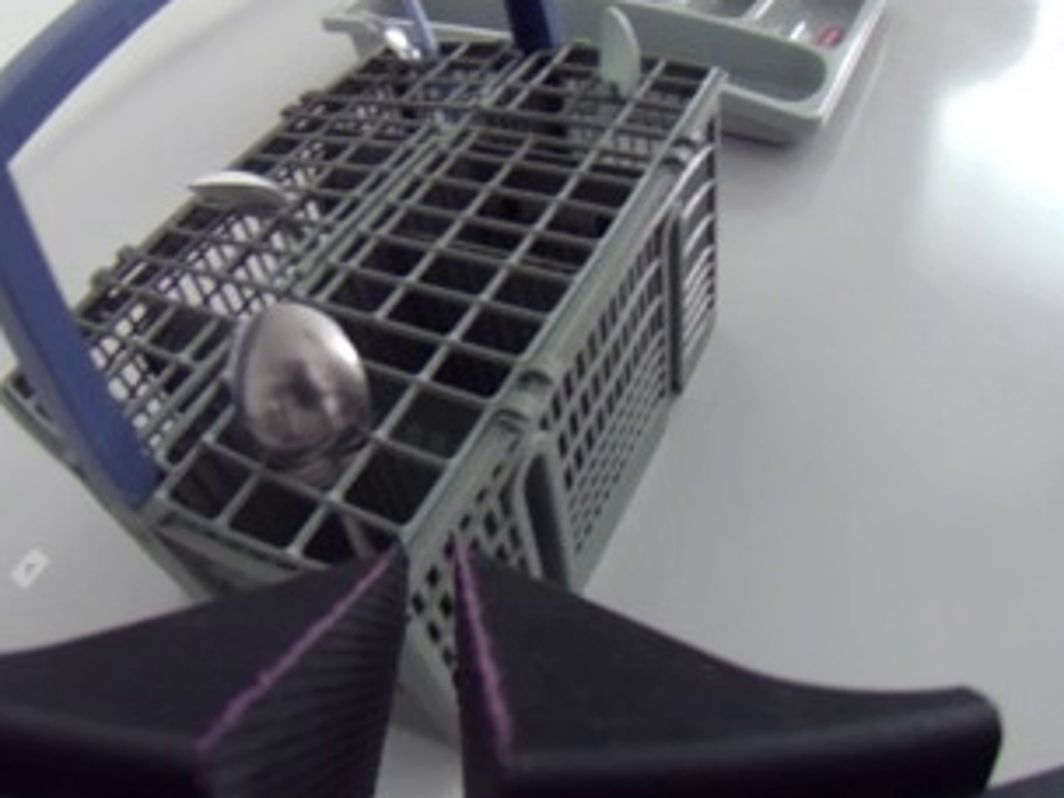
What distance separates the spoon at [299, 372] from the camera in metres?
0.156
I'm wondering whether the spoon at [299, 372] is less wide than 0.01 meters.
No
